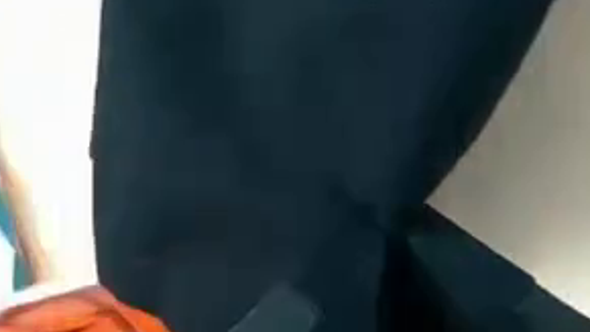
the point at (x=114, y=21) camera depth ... 7 in.
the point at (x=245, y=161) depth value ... 6 in.
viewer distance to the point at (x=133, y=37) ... 7 in.
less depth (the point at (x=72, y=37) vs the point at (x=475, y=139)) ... The point at (x=475, y=139).
